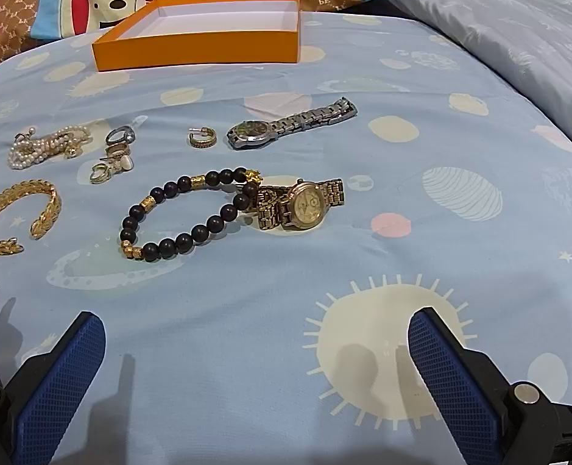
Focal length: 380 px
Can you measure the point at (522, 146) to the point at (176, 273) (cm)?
24.4cm.

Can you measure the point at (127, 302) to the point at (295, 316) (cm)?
7.1cm.

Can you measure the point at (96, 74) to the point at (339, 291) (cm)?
32.6cm.

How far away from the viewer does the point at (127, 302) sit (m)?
0.149m.

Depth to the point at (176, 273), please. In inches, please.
6.3in.

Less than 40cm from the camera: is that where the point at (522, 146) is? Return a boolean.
True

